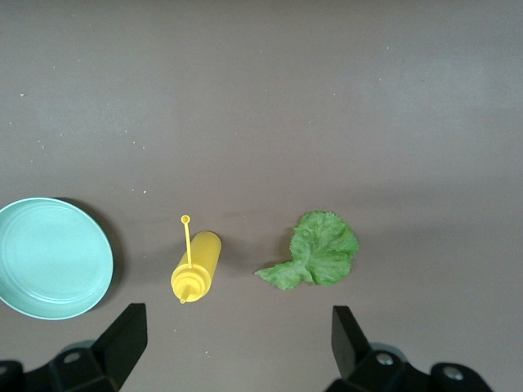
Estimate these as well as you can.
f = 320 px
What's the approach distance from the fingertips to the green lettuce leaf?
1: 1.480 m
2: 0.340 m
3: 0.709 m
2
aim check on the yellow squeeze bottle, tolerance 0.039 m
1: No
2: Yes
1
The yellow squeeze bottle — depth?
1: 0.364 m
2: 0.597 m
1
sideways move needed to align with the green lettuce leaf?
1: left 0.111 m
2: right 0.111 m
2
